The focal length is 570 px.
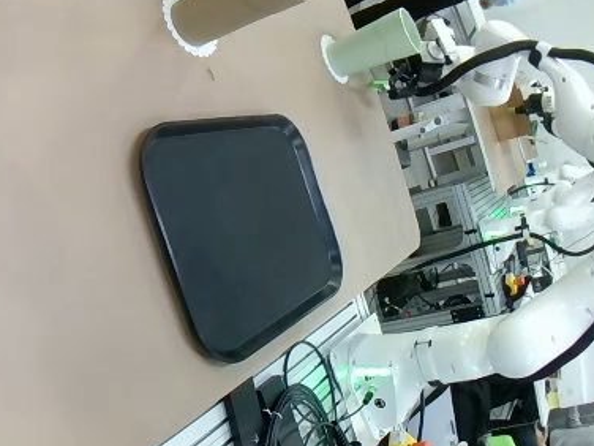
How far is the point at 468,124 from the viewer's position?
2.675 meters

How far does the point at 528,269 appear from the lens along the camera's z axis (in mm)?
2756

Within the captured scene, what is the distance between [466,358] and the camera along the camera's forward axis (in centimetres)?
99.6

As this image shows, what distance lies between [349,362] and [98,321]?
2.321 ft

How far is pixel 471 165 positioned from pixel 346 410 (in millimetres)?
2002

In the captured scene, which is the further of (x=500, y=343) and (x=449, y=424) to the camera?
(x=449, y=424)

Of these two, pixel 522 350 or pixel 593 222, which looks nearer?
pixel 522 350

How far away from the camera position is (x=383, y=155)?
1127mm

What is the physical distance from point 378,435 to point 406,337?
0.216 meters

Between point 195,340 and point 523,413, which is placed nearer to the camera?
point 195,340

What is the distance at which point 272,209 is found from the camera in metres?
0.739

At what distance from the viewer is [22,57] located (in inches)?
18.26

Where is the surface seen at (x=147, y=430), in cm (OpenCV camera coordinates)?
(-13.5, 18.5, 47.8)

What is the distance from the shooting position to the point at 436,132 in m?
2.791

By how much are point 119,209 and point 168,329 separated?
125mm

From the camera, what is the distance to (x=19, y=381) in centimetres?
38.6

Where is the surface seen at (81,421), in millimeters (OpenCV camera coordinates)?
(-177, 159, 423)
